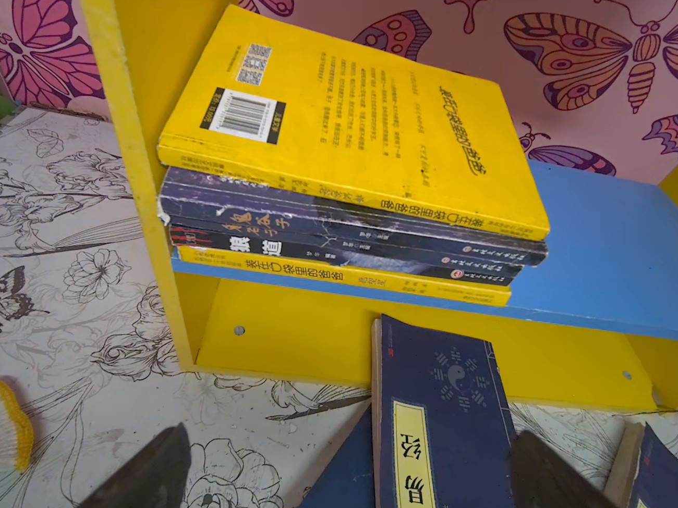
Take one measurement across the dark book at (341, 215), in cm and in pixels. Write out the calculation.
Real span ≈ 17.0 cm
Edge pixels: (159, 194), (489, 232)
Apparent span = sqrt((489 - 159)^2 + (232 - 194)^2) = 332 px
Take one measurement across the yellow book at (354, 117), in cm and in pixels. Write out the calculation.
Real span ≈ 20.4 cm
Edge pixels: (188, 82), (523, 154)
Apparent span = sqrt((523 - 188)^2 + (154 - 82)^2) = 343 px
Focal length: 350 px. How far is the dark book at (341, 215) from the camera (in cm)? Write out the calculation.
Depth = focal length * real span / apparent span = 350 * 17.0 / 332 = 17.9 cm
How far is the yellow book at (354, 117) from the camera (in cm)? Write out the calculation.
Depth = focal length * real span / apparent span = 350 * 20.4 / 343 = 20.8 cm
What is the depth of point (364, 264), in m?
0.209
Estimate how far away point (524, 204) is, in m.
0.200
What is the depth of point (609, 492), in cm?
31.3
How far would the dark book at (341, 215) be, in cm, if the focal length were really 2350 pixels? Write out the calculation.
Depth = focal length * real span / apparent span = 2350 * 17.0 / 332 = 120.3 cm
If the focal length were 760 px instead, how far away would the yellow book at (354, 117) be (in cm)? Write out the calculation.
Depth = focal length * real span / apparent span = 760 * 20.4 / 343 = 45.2 cm
